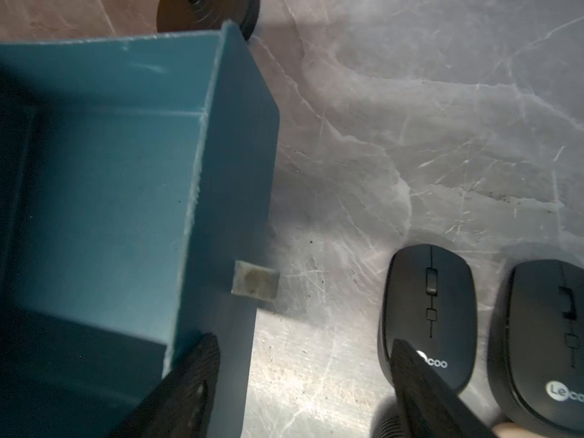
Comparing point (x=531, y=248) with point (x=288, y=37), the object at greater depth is point (x=288, y=37).
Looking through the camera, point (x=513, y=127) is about 172 millimetres away.
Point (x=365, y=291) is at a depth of 194 millimetres.
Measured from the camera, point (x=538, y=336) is 138 millimetres away.
